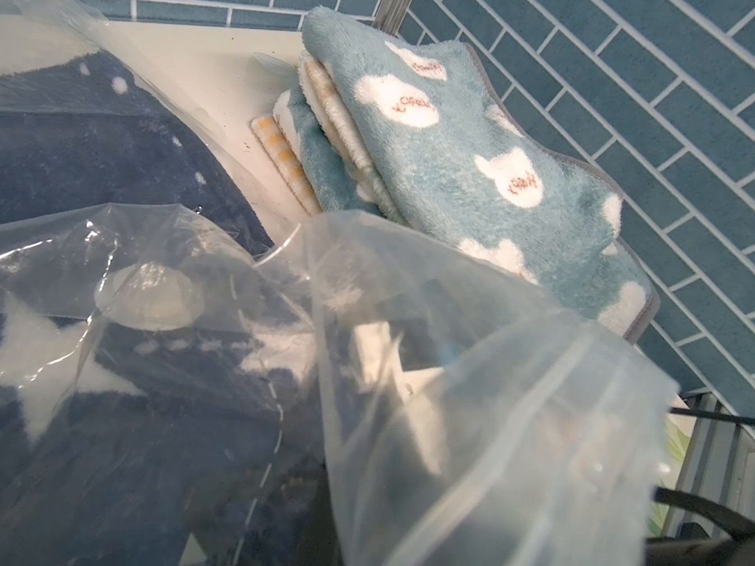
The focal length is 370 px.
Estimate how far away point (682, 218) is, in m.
0.462
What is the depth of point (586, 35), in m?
0.478
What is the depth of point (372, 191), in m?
0.316
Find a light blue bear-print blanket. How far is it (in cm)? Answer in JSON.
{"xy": [512, 202], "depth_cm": 30.3}
